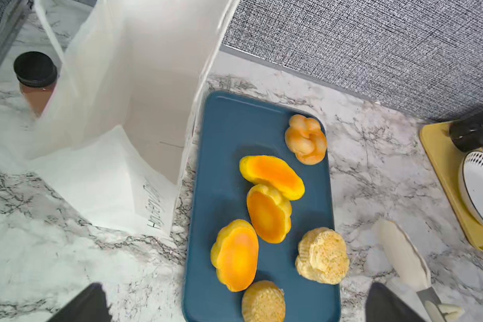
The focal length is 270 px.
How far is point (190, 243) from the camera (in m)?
0.414
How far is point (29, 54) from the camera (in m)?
0.333
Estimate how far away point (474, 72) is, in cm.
61.7
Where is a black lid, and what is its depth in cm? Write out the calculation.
Pixel: (34, 65)
Opposite edges: (35, 51), (35, 87)
Span in pixels = 87 - 51 = 36 px
Actual span ~ 4.5 cm
Depth = focal length * actual span / span in pixels = 270 * 4.5 / 36 = 33.8 cm
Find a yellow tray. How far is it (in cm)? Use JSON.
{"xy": [445, 157], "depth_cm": 68.2}
